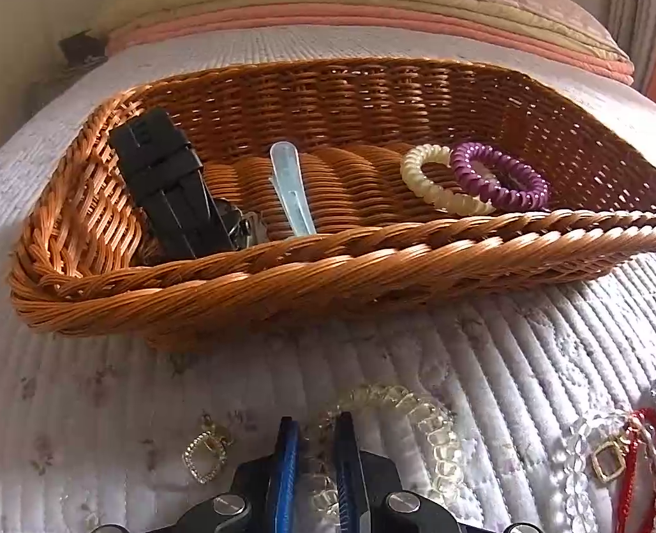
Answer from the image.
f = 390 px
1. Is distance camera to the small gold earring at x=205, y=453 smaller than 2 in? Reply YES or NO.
NO
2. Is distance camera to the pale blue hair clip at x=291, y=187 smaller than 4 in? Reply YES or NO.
NO
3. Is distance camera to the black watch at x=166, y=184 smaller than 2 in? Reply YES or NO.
NO
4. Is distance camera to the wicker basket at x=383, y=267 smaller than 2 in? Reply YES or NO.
NO
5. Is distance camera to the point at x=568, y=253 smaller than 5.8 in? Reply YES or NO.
YES
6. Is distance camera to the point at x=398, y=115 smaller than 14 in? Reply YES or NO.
YES
